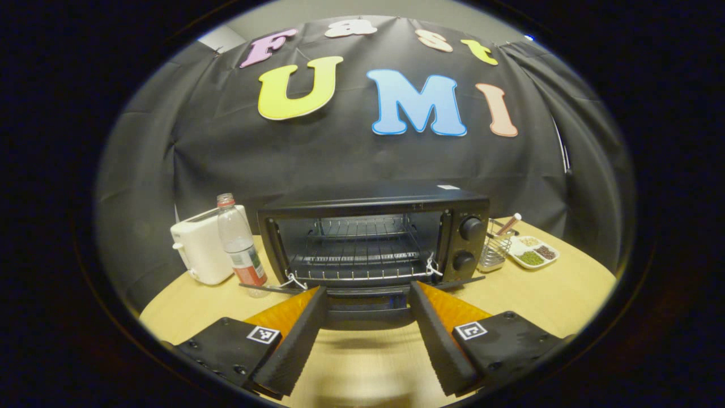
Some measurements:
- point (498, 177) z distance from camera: 58.1 cm
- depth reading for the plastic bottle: 26.6 cm
